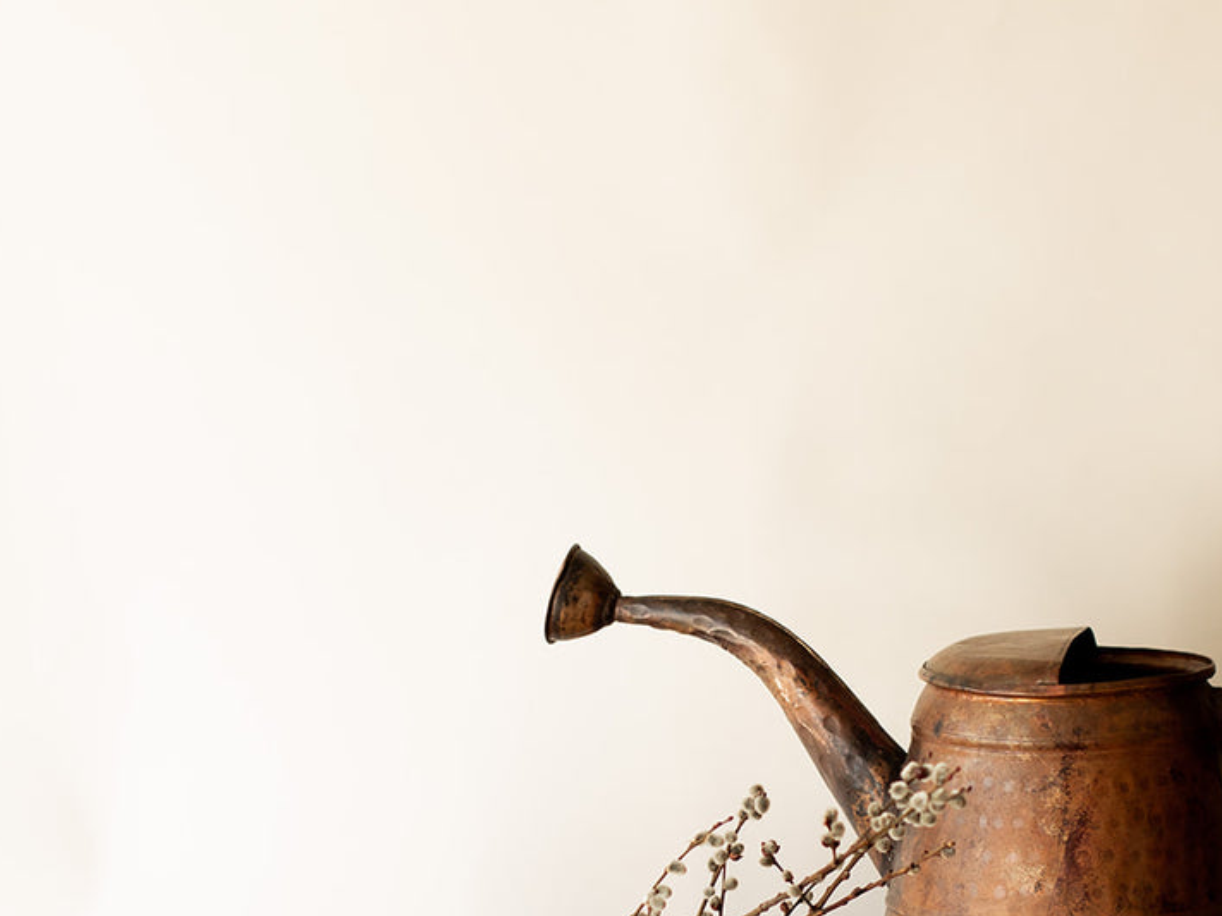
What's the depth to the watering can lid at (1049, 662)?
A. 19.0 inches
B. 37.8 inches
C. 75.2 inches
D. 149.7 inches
C
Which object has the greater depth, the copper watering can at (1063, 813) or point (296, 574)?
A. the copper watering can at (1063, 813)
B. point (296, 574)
B
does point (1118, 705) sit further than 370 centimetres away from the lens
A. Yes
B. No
B
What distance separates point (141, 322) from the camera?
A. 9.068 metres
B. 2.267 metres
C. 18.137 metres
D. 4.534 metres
B
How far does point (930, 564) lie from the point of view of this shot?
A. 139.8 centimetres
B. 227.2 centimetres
B
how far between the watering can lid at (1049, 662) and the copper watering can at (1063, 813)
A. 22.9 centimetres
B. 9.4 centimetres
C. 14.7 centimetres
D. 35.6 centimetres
B
